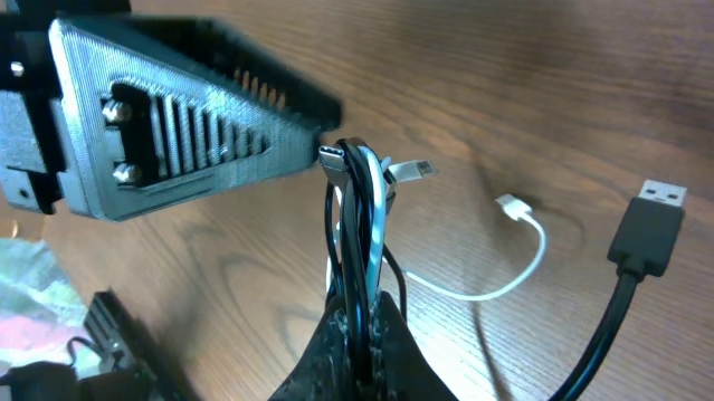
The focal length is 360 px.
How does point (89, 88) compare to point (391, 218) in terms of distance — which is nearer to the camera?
point (89, 88)

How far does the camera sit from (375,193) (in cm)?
9.6

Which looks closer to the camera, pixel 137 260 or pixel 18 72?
pixel 18 72

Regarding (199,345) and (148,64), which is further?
(199,345)

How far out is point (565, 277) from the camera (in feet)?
0.837

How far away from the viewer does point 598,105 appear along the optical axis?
26.1cm

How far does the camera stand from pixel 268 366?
0.387m

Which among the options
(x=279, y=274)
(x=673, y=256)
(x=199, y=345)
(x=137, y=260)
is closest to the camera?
(x=673, y=256)

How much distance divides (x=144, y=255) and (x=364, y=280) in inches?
22.59

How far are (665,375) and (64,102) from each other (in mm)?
326

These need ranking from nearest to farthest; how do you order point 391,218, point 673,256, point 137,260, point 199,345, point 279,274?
point 673,256 < point 391,218 < point 279,274 < point 199,345 < point 137,260

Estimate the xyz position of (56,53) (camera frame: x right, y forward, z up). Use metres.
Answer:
(-0.083, 0.099, 0.041)

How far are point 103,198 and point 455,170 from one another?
0.257 meters

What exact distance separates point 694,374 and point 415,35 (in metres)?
0.330

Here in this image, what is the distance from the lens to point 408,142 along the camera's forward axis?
0.339m

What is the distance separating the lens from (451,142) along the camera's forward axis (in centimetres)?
31.6

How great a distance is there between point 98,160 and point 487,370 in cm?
27.9

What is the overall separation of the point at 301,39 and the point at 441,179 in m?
0.260

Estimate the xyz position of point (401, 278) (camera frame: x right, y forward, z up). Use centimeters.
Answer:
(3.9, 32.0, -6.9)

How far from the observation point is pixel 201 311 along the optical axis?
0.461 m

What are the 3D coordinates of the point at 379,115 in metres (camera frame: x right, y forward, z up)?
(0.022, 0.361, 0.084)

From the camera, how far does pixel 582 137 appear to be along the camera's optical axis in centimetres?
26.3

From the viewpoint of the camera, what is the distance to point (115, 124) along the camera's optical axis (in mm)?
111
